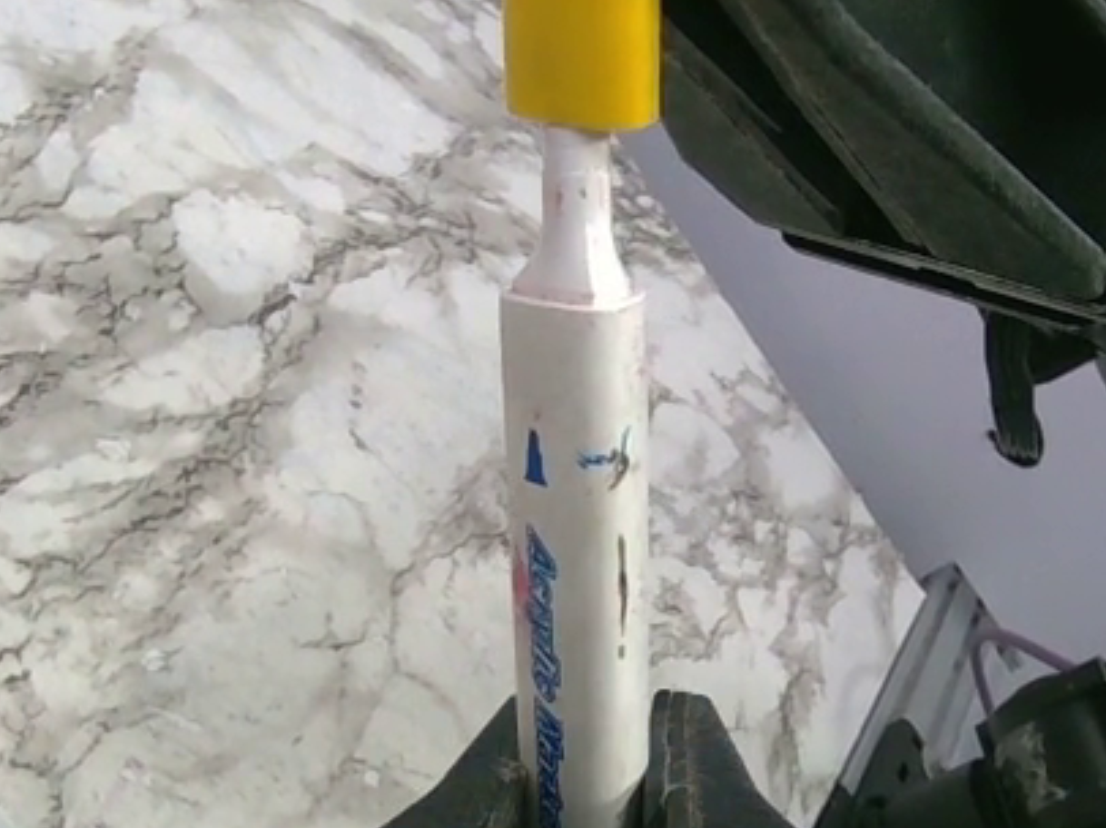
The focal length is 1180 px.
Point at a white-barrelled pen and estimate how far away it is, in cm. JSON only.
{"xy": [573, 586], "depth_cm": 9.9}
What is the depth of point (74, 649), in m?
0.305
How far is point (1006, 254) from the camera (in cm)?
13.2
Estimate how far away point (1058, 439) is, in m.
0.775
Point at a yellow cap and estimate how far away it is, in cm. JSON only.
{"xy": [581, 14], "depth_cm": 8.4}
